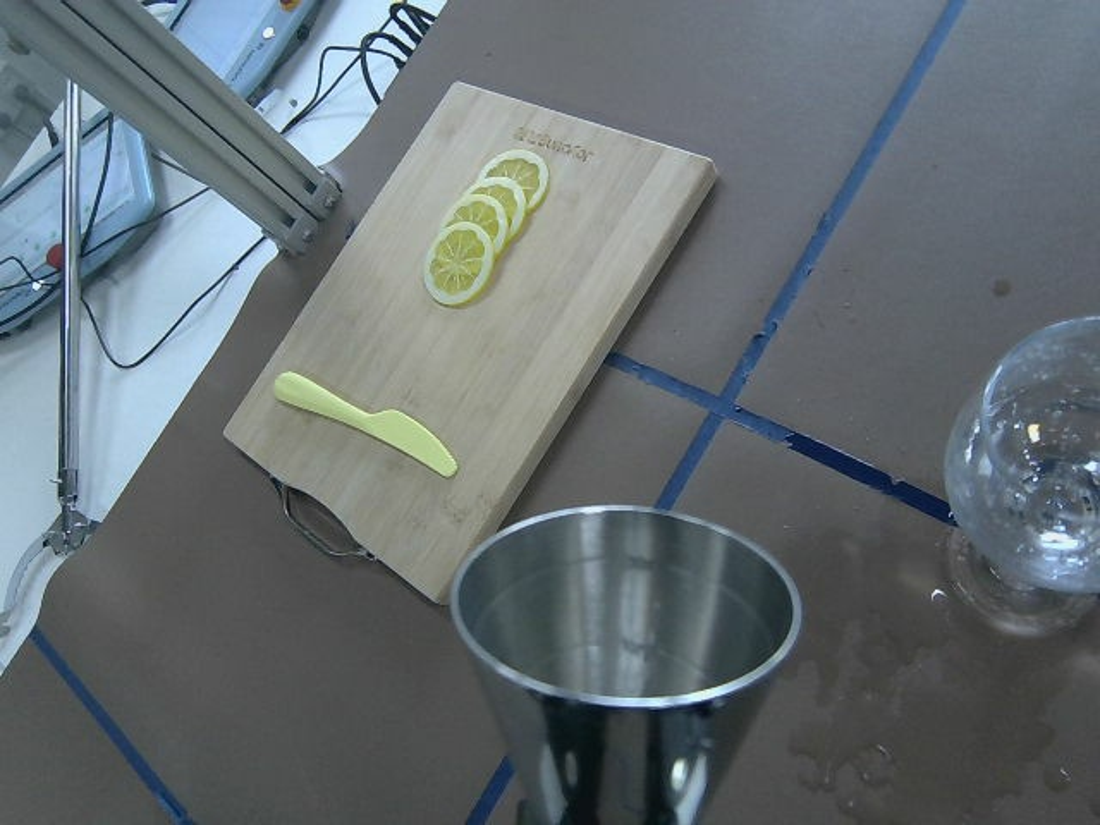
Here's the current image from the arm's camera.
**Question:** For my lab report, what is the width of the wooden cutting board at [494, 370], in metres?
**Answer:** 0.324 m

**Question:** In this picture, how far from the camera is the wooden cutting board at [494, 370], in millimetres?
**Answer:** 526 mm

